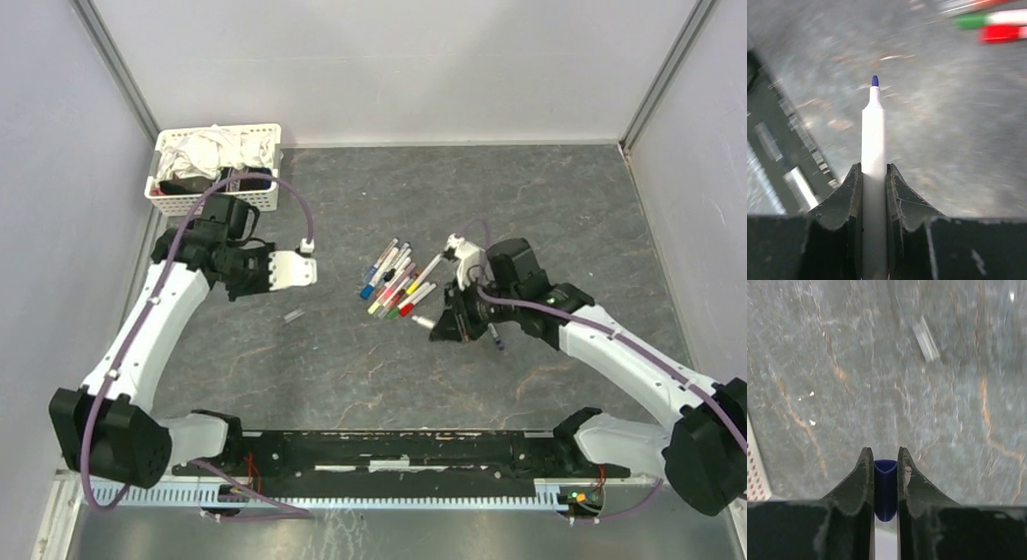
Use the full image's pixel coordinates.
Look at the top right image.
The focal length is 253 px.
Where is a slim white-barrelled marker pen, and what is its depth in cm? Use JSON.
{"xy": [873, 129], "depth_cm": 13.0}
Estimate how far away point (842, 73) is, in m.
0.311
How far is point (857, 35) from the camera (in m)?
0.296
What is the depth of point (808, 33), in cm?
33.6
